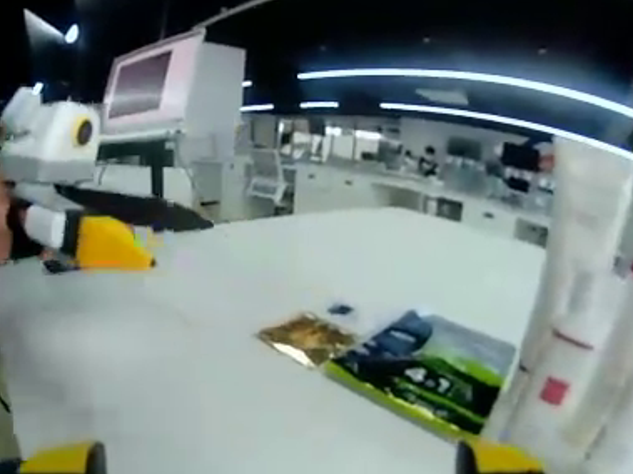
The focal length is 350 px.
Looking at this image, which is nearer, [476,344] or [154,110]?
[476,344]

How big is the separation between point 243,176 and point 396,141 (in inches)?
97.02

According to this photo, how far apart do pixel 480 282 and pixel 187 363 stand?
43.2 cm

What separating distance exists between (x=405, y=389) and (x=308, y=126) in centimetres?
524.2

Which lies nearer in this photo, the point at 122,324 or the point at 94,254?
the point at 94,254

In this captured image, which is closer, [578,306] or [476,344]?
[578,306]

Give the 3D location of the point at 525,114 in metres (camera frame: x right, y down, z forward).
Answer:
(2.934, -1.834, 4.107)

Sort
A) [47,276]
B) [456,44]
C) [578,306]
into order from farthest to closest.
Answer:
[456,44] → [47,276] → [578,306]

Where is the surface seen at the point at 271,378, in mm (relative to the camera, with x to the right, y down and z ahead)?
(-30, 96, 224)

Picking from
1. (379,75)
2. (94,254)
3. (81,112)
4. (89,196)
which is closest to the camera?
(94,254)

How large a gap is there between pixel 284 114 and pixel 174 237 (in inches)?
205.84

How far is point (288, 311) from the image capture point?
33.0 centimetres

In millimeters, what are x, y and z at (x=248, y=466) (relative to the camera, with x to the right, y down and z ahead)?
(-33, 114, 146)

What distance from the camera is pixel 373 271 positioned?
0.477m

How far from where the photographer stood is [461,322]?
34.4 centimetres

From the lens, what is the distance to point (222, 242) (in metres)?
0.537

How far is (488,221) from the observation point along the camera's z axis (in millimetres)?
2167

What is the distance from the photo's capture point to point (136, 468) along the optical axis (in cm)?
12.9

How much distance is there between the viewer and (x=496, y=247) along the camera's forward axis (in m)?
0.783

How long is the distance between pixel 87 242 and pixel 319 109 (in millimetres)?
5504

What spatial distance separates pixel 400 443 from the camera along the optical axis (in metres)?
0.174

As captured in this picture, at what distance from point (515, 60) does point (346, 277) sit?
4.300 m

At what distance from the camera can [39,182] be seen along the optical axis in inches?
7.57
